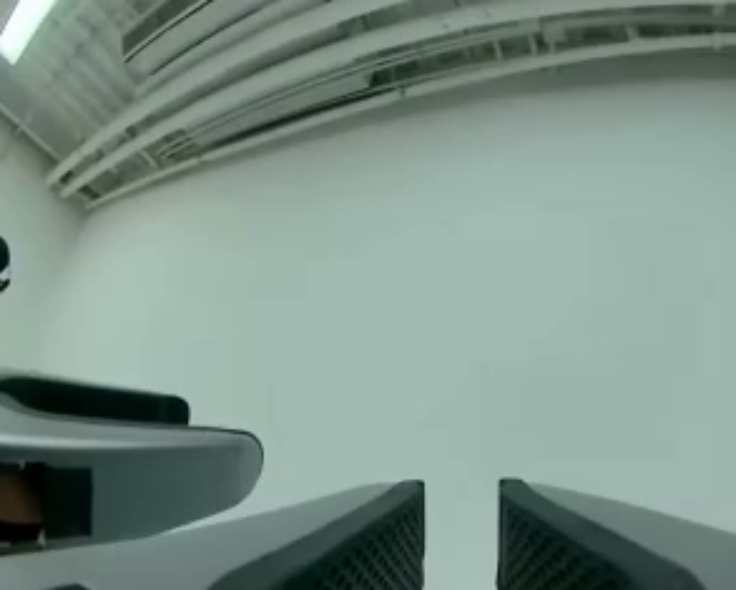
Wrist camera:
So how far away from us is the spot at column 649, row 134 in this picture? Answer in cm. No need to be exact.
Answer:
about 94 centimetres
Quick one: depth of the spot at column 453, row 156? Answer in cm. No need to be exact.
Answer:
about 130 centimetres
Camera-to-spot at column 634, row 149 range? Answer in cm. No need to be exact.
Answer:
about 94 centimetres
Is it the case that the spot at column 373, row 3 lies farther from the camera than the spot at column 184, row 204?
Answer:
no
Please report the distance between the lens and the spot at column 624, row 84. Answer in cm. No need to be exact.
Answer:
about 108 centimetres
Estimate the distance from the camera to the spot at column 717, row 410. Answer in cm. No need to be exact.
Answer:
about 56 centimetres
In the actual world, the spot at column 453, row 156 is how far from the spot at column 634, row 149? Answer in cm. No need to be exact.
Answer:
about 62 centimetres
